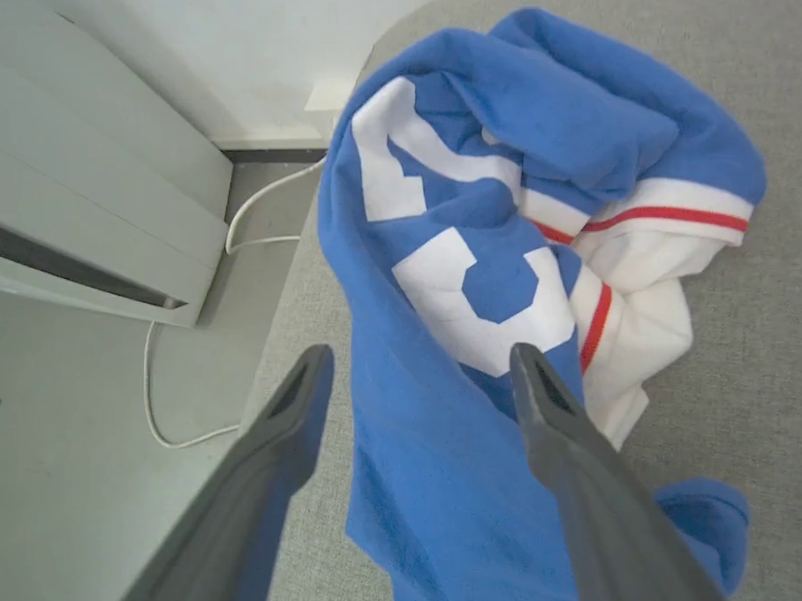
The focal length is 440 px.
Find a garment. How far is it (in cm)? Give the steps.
Location: (544, 180)
Edge pixels: (374, 559), (604, 37)
Apparent size = √((604 − 374)² + (559 − 37)²) = 570 px
Actual size ≈ 22.9 cm
Distance = focal length × actual size ÷ apparent size = 440 × 22.9 ÷ 570 = 17.7 cm
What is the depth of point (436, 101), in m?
0.179
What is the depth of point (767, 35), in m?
0.235
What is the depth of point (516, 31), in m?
0.182
